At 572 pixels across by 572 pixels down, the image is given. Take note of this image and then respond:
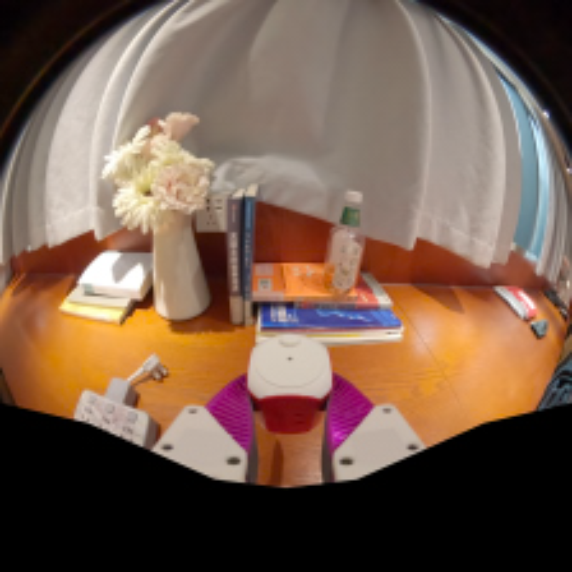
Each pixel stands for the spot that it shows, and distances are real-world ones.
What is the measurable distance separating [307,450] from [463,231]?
584mm

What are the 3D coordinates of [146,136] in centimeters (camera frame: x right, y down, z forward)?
(-22.5, -23.9, 24.0)

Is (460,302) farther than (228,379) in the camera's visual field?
Yes

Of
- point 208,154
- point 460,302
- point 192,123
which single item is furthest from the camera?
point 460,302

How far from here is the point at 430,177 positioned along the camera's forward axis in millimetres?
424

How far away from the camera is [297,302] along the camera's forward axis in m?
0.442

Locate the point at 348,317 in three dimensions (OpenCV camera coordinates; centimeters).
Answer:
(12.1, 6.3, 42.2)

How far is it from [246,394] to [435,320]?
53.2cm

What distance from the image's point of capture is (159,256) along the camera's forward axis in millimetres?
363

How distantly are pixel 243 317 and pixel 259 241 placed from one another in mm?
192

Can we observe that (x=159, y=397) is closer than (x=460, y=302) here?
Yes

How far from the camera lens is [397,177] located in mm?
353

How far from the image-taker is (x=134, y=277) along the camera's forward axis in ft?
1.363

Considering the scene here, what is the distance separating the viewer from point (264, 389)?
10.9 cm

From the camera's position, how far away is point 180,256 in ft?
1.219

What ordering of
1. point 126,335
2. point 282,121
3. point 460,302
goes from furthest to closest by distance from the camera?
point 460,302
point 282,121
point 126,335

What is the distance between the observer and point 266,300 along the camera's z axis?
0.425m

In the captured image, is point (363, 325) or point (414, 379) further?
point (363, 325)

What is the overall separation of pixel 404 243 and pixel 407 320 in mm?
184

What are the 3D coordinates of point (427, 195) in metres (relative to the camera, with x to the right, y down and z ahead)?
(0.363, -0.231, 0.454)

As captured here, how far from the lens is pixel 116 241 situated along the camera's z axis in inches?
18.98

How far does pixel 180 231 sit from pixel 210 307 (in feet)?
0.586

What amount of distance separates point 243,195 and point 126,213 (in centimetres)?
18.0
